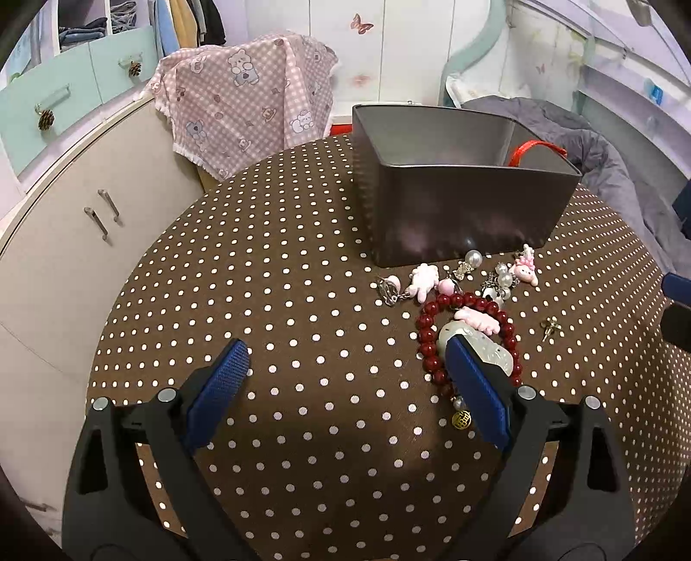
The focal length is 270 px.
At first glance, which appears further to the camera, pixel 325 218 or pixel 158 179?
pixel 158 179

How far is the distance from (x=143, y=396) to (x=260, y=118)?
86.1cm

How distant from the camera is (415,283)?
14.1 centimetres

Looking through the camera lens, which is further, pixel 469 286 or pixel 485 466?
pixel 469 286

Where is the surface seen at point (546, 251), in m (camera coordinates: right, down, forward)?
(0.156, -0.013, 0.165)

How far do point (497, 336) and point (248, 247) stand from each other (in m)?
0.16

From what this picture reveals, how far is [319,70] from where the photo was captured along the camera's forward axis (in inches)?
37.51

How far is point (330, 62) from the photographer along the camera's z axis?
1.03 metres

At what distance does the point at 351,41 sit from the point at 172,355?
158.8 cm

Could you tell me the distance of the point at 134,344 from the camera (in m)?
0.12

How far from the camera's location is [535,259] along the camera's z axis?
0.523ft

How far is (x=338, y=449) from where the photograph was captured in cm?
9.5

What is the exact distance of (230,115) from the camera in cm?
72.2

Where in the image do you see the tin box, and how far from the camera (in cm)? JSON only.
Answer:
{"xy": [467, 216], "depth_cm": 13.2}

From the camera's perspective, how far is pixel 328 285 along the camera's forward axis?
0.491ft

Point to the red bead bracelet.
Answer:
(427, 336)

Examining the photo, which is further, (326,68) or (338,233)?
(326,68)

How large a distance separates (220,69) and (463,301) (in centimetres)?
91.7

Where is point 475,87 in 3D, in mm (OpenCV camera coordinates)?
(759, -1063, 1177)
